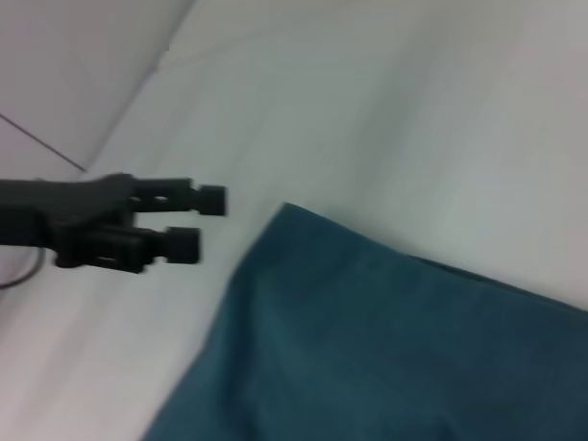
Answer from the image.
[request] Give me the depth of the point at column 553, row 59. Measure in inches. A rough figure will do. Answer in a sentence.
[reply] The z-distance from the camera to the point at column 553, row 59 is 13 inches.
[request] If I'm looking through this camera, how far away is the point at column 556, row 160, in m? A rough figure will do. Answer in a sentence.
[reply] The camera is separated from the point at column 556, row 160 by 0.28 metres.
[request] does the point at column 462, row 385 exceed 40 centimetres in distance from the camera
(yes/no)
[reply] no
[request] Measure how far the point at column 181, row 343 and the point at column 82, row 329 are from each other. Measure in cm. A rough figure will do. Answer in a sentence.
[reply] Taking depth into account, the point at column 181, row 343 and the point at column 82, row 329 are 18 centimetres apart.
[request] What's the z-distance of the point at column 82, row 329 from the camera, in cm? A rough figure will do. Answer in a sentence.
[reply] Seen from the camera, the point at column 82, row 329 lies at a depth of 56 centimetres.
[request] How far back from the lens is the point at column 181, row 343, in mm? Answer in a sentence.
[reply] Relative to the camera, the point at column 181, row 343 sits at a depth of 425 millimetres.
